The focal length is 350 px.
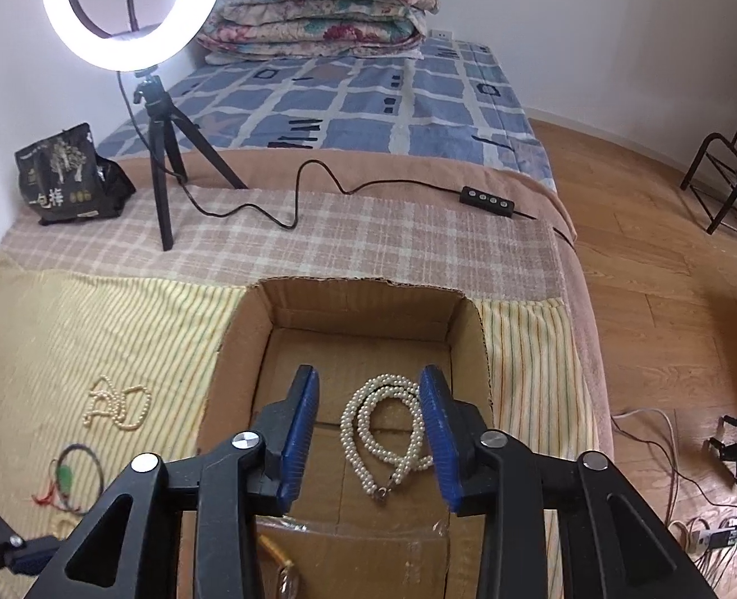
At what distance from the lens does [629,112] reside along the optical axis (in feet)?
3.60

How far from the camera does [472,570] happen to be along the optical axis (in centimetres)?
15.4

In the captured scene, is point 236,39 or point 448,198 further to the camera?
point 236,39

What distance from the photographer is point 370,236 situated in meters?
0.37

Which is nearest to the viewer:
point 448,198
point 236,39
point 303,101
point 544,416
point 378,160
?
point 544,416

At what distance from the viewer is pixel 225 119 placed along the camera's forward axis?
0.58m

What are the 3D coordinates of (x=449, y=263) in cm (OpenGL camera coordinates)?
(8.3, 3.7, -34.5)

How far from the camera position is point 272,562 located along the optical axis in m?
0.18

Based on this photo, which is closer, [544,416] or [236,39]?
[544,416]

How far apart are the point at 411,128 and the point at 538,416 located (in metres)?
0.50

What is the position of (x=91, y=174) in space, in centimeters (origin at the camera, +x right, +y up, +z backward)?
(-38.9, 17.0, -34.5)

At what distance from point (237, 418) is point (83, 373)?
0.20m

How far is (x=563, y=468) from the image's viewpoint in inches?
2.55

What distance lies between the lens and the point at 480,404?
208 mm

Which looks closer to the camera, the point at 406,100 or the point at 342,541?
the point at 342,541

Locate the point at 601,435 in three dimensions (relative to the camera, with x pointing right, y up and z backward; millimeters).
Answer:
(213, -127, -247)

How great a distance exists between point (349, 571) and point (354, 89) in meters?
0.81

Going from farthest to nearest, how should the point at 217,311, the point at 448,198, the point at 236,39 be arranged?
the point at 236,39 → the point at 448,198 → the point at 217,311

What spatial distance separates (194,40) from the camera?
80.0 centimetres

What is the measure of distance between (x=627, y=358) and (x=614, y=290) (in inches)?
7.88

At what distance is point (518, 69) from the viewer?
44.67 inches

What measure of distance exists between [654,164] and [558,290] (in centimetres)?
162.1

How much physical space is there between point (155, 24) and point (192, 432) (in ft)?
1.19
